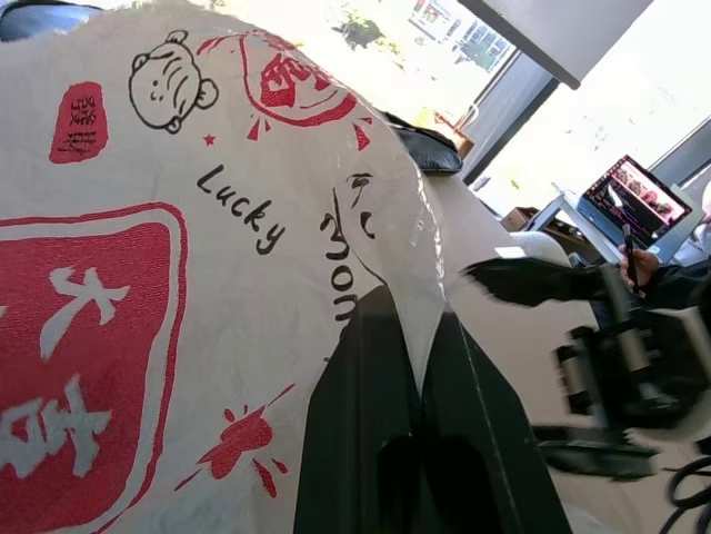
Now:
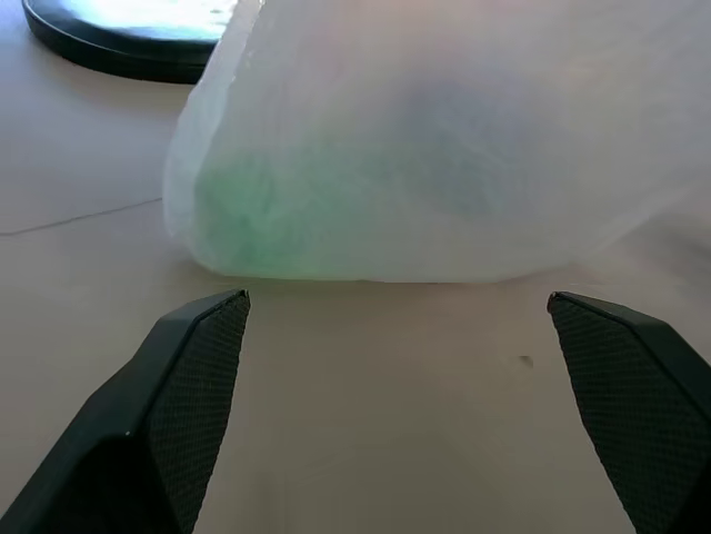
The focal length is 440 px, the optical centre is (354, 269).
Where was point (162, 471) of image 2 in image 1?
on the gripper
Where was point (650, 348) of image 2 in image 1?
on the gripper
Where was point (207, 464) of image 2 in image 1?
on the gripper
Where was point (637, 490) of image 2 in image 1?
on the gripper
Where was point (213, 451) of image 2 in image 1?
on the gripper
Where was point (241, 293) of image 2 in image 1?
on the gripper
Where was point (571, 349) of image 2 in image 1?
on the gripper
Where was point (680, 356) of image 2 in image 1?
on the gripper
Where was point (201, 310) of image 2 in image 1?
on the gripper
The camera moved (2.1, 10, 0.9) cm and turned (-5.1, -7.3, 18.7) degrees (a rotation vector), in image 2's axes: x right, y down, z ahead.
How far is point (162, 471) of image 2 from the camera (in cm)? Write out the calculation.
Same point in image 1: it moves with the camera, so can't triangulate
Depth by eye ≈ 6.0 cm
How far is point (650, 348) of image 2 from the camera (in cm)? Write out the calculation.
Same point in image 1: it moves with the camera, so can't triangulate
Depth by eye ≈ 7.1 cm
